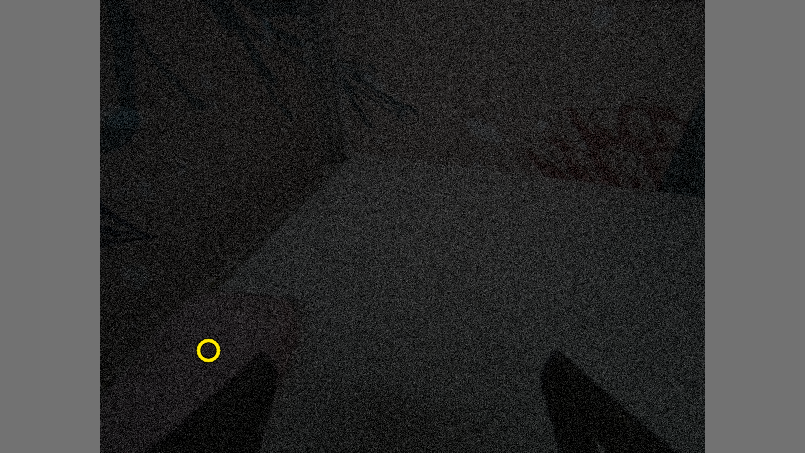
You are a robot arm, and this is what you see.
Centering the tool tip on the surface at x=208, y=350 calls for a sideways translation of 13 cm left.
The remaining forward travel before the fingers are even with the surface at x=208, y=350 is 6 cm.
